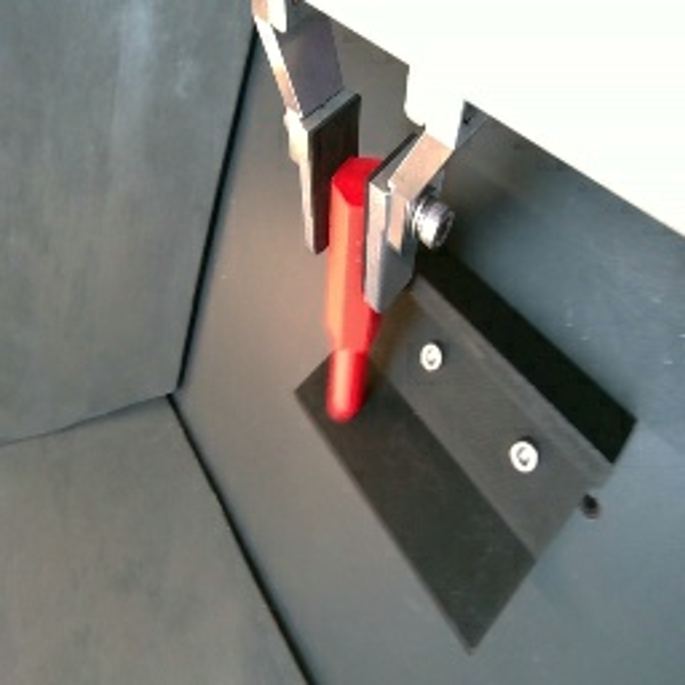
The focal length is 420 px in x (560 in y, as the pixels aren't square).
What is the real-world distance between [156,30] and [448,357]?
0.24 meters

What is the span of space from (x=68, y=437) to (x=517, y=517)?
40.3 centimetres

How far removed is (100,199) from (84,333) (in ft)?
0.32

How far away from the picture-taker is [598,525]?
162 mm

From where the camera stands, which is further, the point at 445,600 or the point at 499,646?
the point at 499,646

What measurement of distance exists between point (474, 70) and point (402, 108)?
14.7cm

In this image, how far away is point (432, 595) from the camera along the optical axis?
17.2 centimetres

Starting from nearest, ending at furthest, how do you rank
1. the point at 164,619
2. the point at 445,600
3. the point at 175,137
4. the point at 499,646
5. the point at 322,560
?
the point at 445,600 → the point at 499,646 → the point at 322,560 → the point at 175,137 → the point at 164,619

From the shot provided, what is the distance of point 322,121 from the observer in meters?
0.13

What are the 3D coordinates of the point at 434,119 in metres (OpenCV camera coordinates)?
(0.024, -0.040, 0.099)

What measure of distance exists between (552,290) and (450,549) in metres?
0.09

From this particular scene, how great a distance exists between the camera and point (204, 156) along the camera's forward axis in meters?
0.30

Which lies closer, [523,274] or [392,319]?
[523,274]

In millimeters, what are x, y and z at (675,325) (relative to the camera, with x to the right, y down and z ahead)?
(116, -4, 141)

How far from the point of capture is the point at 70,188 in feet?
1.02

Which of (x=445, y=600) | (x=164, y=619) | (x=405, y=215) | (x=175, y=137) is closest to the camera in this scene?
(x=405, y=215)

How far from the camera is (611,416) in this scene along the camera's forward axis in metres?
0.14

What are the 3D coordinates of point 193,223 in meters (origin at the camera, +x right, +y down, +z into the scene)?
(-0.107, -0.068, 0.316)

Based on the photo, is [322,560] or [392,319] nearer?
[392,319]

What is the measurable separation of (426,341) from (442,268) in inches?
1.44

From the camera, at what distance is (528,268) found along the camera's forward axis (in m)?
0.17

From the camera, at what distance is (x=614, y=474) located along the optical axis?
0.16 meters

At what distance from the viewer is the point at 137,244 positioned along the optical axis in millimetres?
325
